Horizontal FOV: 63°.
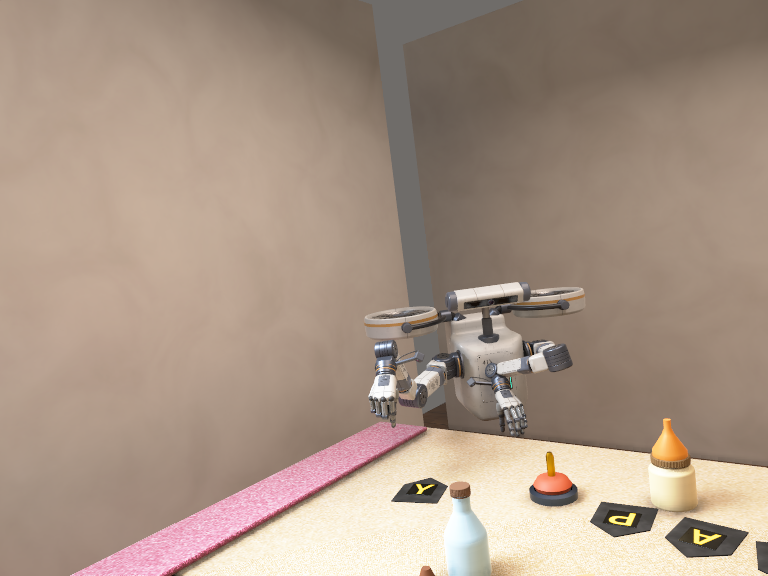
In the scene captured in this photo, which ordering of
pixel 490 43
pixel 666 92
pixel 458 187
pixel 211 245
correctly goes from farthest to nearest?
pixel 458 187, pixel 490 43, pixel 666 92, pixel 211 245

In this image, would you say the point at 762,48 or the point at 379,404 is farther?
the point at 762,48

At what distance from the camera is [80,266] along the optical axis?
2.132 meters

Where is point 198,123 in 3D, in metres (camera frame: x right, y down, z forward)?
(-0.754, -0.668, 2.526)

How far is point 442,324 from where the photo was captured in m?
4.364

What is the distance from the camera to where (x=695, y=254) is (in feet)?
10.791

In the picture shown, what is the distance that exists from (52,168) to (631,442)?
3275 mm

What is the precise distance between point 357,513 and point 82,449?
1.068m

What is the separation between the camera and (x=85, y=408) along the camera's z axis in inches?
83.60

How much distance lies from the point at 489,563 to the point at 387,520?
0.373 metres

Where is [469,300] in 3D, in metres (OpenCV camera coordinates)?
(0.304, 0.044, 2.207)

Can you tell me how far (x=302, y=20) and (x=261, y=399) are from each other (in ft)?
5.946

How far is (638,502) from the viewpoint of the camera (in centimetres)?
149.7

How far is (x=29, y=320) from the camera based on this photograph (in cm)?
199.8

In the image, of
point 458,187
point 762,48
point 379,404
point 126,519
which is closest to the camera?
point 379,404

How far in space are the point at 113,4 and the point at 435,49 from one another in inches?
90.91

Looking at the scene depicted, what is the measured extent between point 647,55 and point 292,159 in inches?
77.44

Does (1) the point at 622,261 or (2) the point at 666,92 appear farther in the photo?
(1) the point at 622,261

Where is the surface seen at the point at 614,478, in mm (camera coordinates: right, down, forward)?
(610, 504, 1646)

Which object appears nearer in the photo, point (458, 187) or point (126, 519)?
point (126, 519)

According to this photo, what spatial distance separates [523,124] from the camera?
377.9 centimetres

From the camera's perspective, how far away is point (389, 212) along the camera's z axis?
347.2cm

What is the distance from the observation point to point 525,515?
4.934 feet
